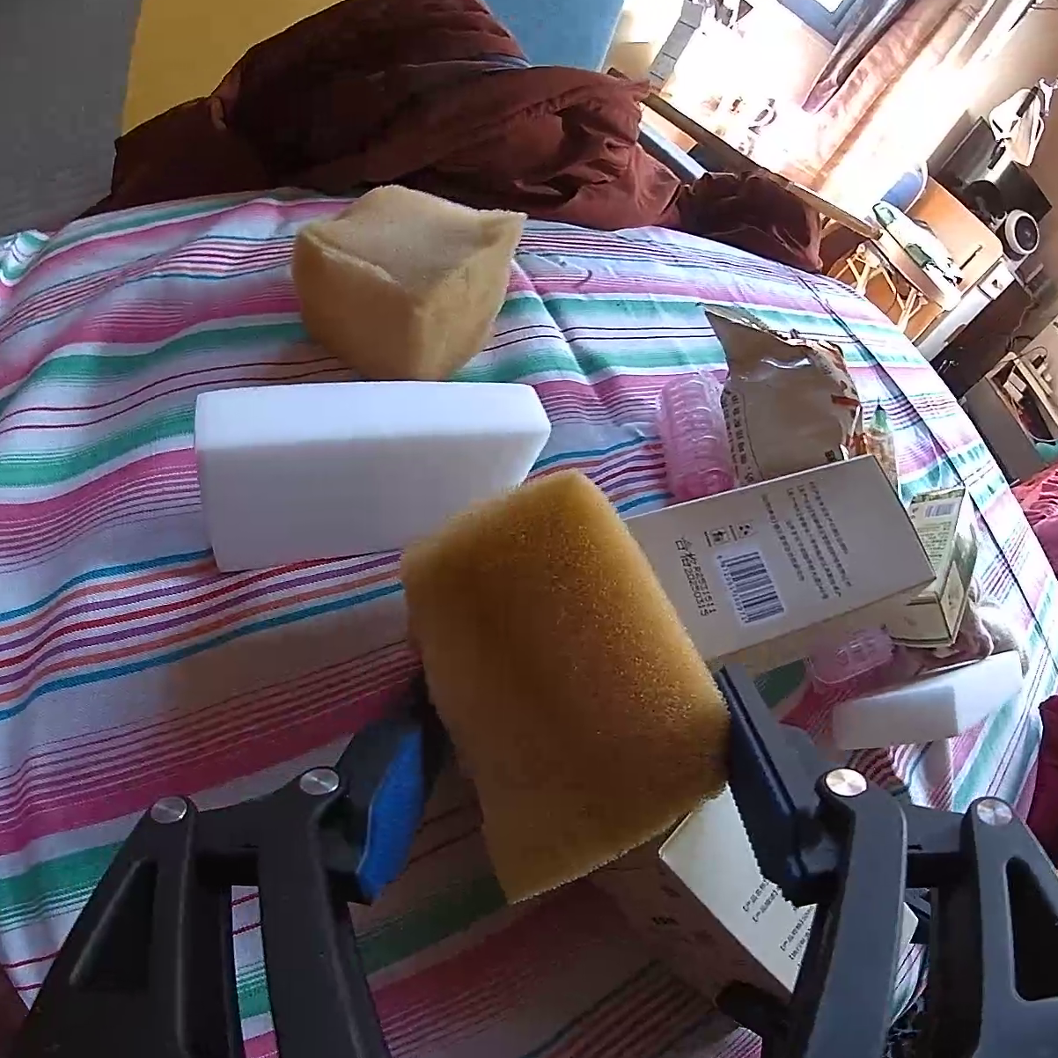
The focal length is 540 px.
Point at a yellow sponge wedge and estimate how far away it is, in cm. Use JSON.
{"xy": [584, 713], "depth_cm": 9.1}
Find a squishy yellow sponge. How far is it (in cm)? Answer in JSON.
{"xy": [403, 280], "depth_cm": 15.0}
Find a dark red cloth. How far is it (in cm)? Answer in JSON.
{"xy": [403, 84], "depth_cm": 21.2}
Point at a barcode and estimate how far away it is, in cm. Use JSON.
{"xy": [745, 574], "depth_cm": 15.1}
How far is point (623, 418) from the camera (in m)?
0.257
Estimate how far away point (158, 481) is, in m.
0.143
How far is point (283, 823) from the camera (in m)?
0.063
